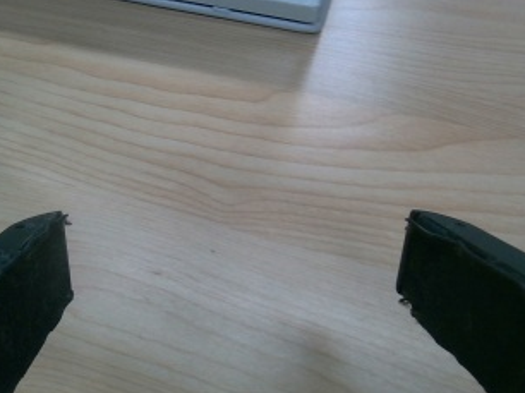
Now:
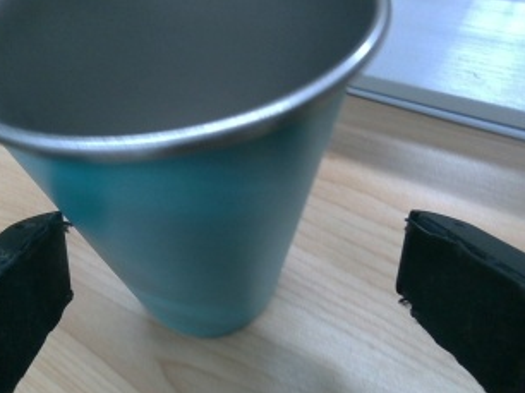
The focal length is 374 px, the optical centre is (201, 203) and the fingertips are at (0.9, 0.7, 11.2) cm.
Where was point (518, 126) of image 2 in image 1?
[186, 0]
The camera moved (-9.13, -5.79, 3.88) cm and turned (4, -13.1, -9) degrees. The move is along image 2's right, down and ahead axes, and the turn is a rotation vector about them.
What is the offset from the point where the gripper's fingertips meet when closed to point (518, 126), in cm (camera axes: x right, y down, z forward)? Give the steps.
In image 1: (186, 0)
Lens distortion: small
Corrected for the turn = (186, 0) rotated by (-4, 13.1, 9) degrees = (301, 35)
Disparity in x = 301 - 518 = -217 px
Pixels from centre = 301 - 201 = 100 px
Depth = (focal length * move right - pixels from centre * move ahead) / disparity = (374 * (-9.13) - 100 * 3.88) / (-217) = (-3414.62 - 388) / (-217) = -3802.62 / (-217) = 17.5 cm
Right of the camera: about 15.0 cm
Down from the camera: about -3.7 cm
Offset = (right, down, depth) - fingertips = (15.0, -3.7, 17.5) - (0.9, 0.7, 11.2) = (14.1, -4.4, 6.3) cm
Between the fingers? no
